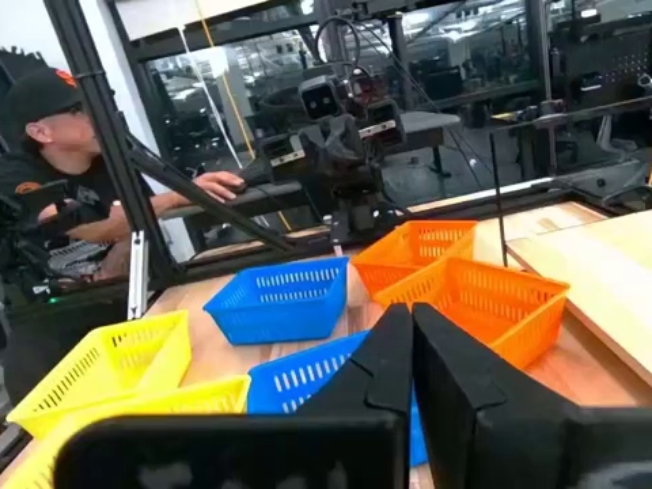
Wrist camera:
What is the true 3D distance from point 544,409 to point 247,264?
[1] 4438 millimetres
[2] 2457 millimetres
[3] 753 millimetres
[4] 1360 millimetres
3
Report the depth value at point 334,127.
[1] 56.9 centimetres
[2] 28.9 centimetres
1
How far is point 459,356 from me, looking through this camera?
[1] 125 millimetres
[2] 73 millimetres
2
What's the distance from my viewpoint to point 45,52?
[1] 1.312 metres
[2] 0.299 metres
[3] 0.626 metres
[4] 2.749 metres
4
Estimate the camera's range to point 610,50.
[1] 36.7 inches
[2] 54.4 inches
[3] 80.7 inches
3
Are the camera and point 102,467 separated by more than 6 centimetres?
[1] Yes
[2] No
2
